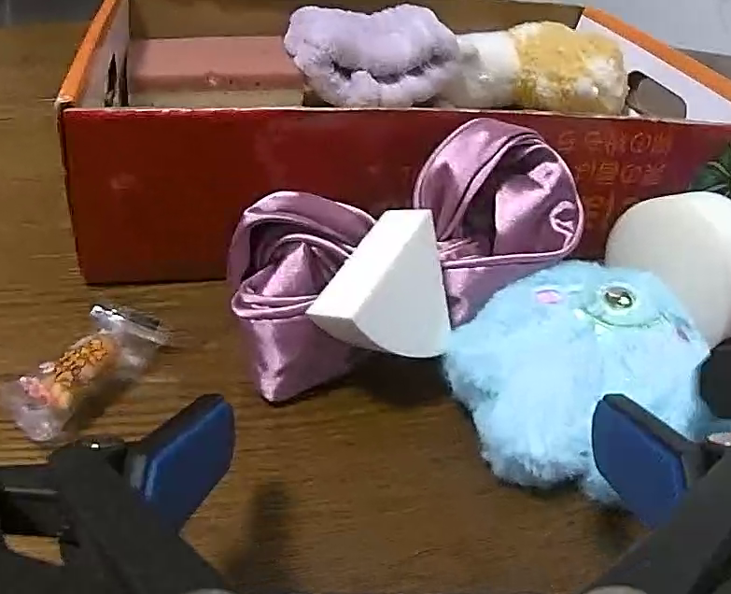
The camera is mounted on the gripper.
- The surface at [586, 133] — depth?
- 0.253 meters
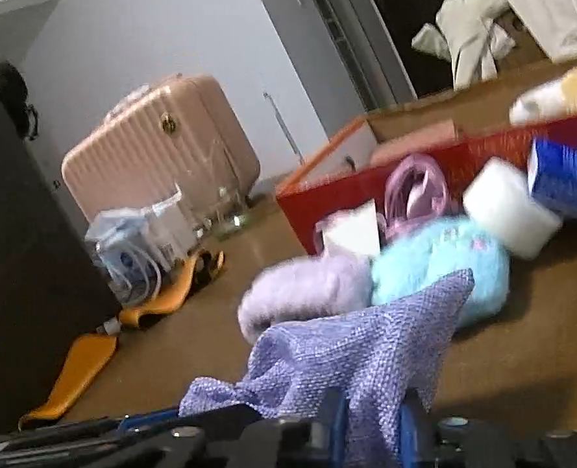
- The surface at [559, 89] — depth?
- 0.407 meters
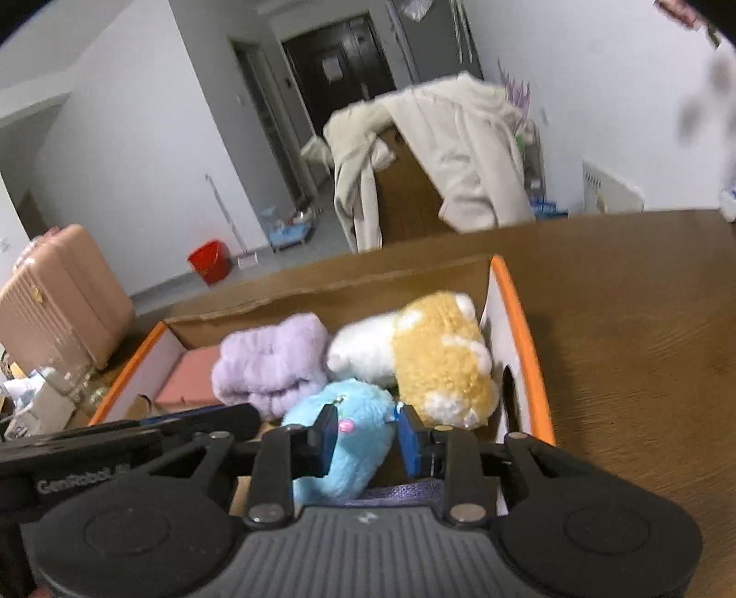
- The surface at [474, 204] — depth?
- 0.788 meters
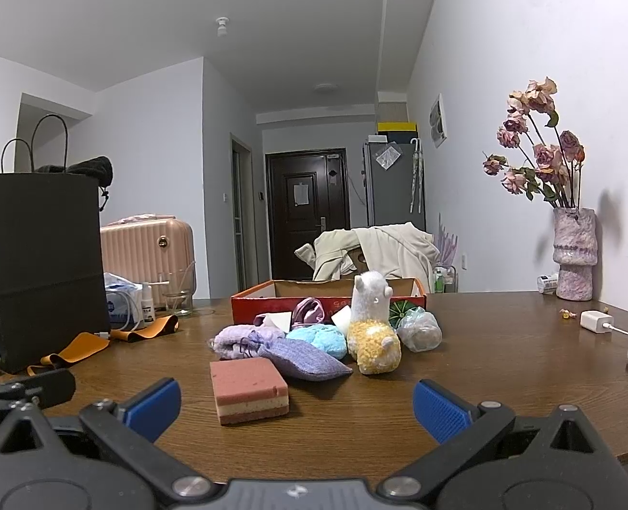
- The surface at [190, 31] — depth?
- 2.473 meters
